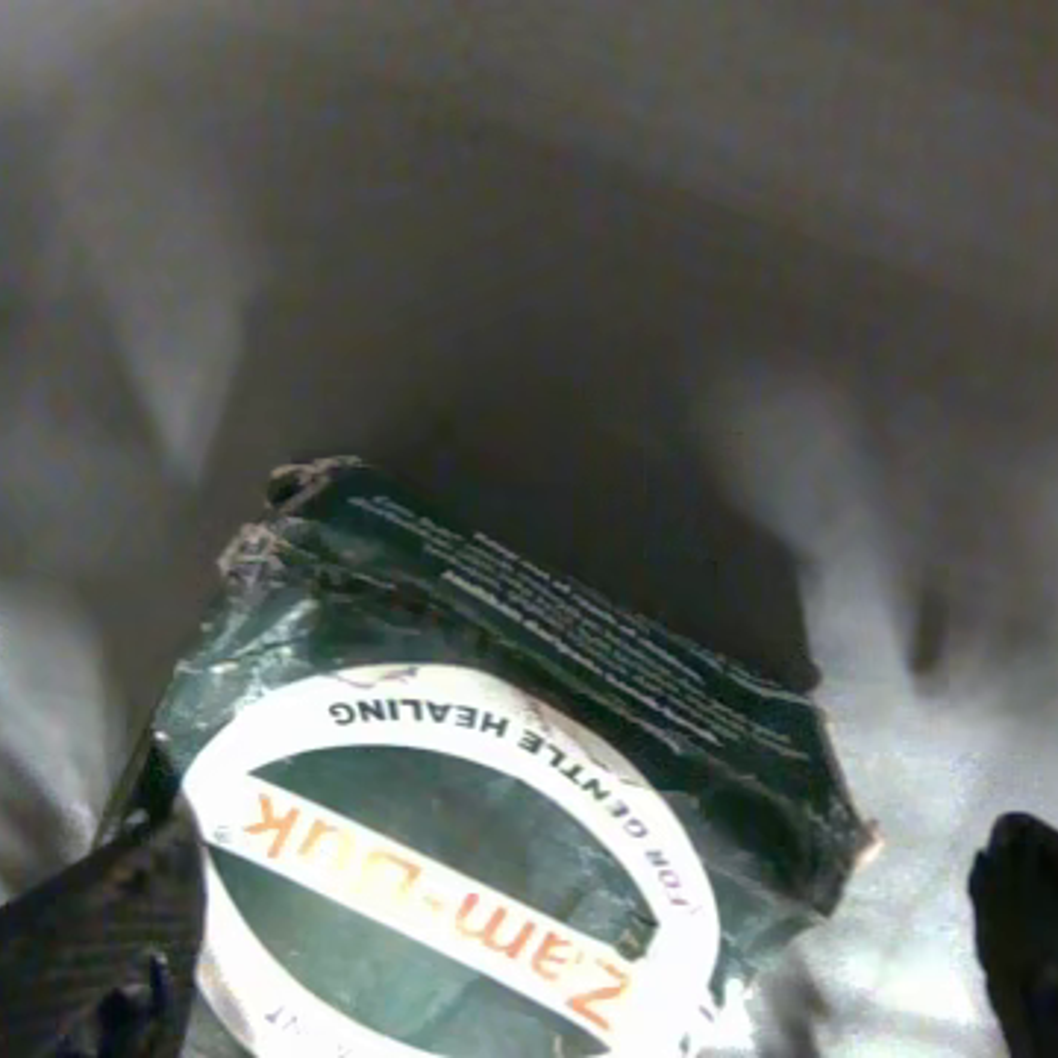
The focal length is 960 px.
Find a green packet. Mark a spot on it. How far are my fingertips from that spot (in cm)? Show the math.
Where the fingertips would meet: pixel (570, 868), depth ≈ 9.5 cm
Green packet: pixel (530, 821), depth ≈ 9.4 cm
Ahead = object depth - fingertip depth = 9.4 - 9.5 = -0.1 cm
Right of the fingertips ≈ -0.4 cm
Down from the fingertips ≈ -0.5 cm
Total distance = √(ahead² + right² + down²) = √((-0.1)² + (-0.4)² + (-0.5)²) = 0.6 cm
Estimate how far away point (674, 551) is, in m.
0.115
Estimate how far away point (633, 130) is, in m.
0.101
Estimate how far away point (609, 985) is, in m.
0.097
